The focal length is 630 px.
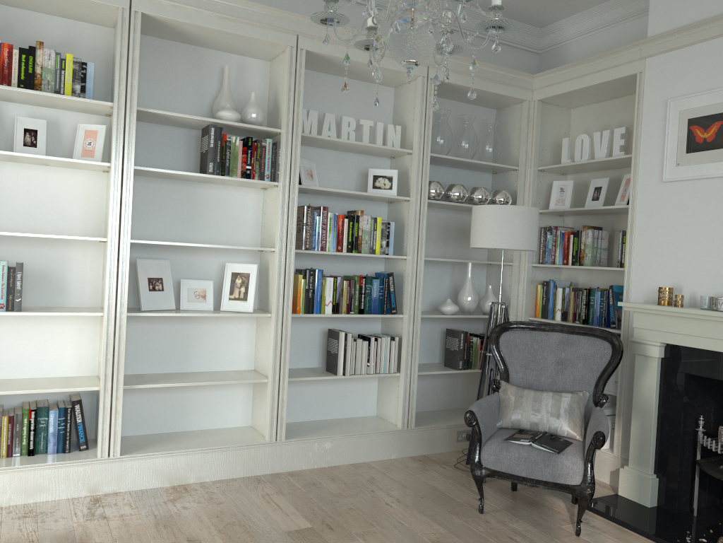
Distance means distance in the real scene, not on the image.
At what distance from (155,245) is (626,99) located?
11.2 ft

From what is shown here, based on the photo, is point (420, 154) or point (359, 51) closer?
point (359, 51)

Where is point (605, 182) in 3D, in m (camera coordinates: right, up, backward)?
(1.73, 0.63, -4.43)

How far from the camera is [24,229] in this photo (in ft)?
11.5

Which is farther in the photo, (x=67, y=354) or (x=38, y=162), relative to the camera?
(x=67, y=354)

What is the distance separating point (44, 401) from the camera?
3.53 meters

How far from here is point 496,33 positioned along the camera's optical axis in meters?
1.97

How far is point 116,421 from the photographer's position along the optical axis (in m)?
3.44

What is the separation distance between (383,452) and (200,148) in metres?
2.34

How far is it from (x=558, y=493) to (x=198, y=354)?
2398 millimetres

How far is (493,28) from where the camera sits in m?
1.96

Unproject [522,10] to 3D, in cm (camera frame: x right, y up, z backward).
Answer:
(124, 201, -483)

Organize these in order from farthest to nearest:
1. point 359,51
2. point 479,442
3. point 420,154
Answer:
point 420,154 > point 359,51 > point 479,442

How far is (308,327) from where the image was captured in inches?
172

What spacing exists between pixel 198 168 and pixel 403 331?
5.73 ft

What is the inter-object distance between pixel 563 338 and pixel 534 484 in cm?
94

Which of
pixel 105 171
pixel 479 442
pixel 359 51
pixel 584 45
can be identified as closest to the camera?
pixel 479 442

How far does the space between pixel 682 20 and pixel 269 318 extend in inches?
121

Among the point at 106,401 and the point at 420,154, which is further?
the point at 420,154

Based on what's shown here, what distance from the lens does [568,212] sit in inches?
182

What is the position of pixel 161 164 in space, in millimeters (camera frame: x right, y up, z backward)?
(-1232, 658, -3853)

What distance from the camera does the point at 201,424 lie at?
4044mm

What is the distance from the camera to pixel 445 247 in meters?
4.91
